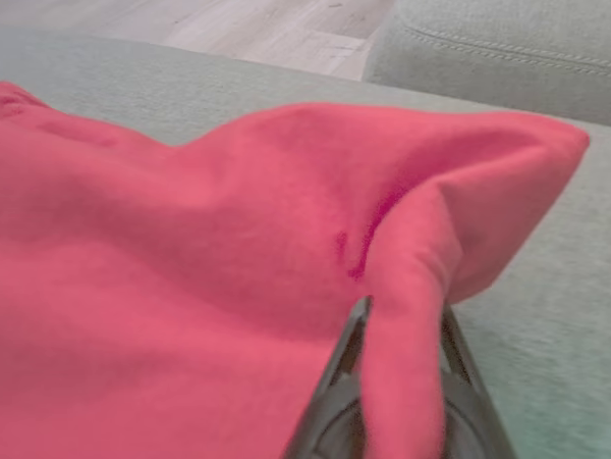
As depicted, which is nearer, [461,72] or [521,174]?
[521,174]

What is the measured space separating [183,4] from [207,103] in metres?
1.229

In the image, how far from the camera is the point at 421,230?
0.093 m

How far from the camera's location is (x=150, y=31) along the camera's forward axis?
4.182 ft

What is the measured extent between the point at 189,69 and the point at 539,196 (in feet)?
0.871

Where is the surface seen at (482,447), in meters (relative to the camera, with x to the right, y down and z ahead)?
(0.024, 0.030, 0.064)

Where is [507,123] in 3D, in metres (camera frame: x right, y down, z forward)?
(0.043, -0.023, 0.103)

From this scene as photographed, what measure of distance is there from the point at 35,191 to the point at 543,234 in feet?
0.521

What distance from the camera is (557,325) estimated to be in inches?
5.64

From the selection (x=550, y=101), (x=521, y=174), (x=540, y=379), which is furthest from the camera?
(x=550, y=101)

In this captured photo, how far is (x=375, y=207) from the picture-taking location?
0.366 ft

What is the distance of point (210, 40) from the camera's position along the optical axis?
1213 mm

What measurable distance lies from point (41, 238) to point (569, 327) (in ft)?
0.488

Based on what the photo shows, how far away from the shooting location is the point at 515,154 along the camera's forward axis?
10.2cm

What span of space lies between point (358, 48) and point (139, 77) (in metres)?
0.882

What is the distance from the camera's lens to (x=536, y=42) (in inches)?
14.75

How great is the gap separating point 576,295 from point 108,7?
1507 mm

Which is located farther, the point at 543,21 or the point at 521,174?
the point at 543,21

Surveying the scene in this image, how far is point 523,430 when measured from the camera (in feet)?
0.397

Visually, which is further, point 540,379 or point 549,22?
point 549,22

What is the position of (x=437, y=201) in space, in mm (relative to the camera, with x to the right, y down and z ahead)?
(26, -6, 97)

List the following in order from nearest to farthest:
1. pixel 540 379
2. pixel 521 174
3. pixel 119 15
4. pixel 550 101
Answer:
pixel 521 174
pixel 540 379
pixel 550 101
pixel 119 15

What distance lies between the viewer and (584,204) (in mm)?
187
